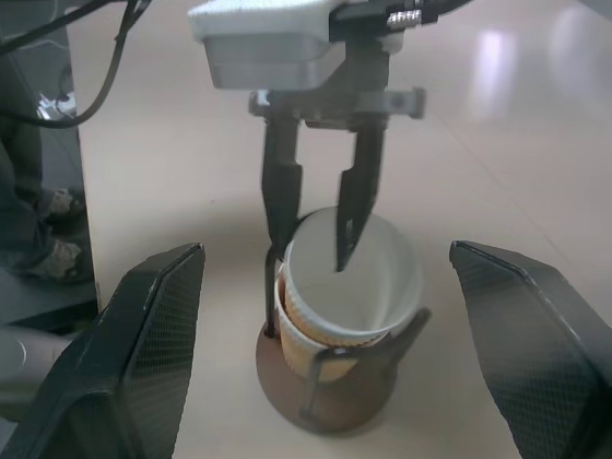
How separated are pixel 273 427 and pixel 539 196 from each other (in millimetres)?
334

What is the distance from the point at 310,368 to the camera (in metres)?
0.253

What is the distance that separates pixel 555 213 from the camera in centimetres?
42.1

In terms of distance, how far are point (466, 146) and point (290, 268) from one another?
0.325 m

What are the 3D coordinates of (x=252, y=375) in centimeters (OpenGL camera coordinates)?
(-3.8, -10.3, -30.6)

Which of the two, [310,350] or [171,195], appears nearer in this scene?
[310,350]

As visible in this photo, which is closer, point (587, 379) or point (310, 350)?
point (587, 379)

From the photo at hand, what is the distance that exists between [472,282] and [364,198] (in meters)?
0.113

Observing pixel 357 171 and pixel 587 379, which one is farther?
pixel 357 171

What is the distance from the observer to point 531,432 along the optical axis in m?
0.073

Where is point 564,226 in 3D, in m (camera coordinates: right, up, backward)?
(0.242, 0.003, -0.412)

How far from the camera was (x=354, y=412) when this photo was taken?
29.4 centimetres

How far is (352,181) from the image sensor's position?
0.667ft

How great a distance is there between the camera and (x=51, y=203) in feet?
3.692

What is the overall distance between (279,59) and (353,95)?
5.0cm

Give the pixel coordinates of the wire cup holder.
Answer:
(319, 385)

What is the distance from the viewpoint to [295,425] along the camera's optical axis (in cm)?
29.0

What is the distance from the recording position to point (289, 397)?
29.8 cm
